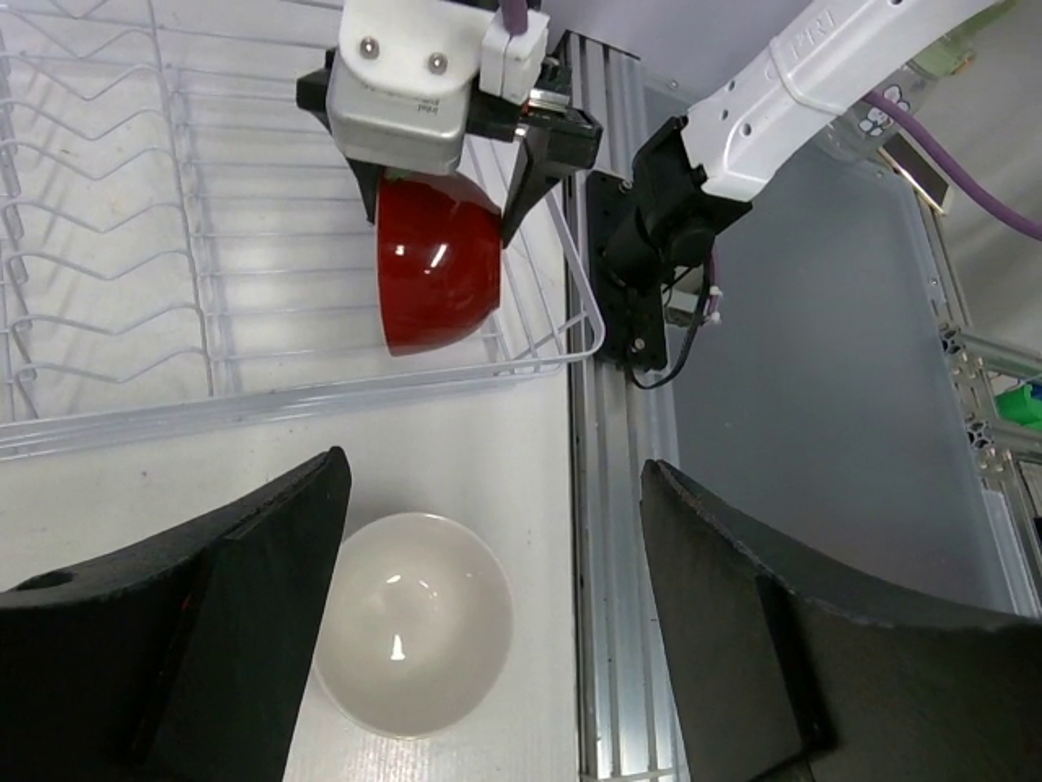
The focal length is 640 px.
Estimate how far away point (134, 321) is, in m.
0.397
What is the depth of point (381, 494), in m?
0.422
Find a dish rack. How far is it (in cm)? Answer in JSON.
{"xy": [189, 245], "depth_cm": 42.5}
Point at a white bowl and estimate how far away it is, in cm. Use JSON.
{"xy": [417, 623], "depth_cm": 40.3}
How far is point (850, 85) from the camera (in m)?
0.372
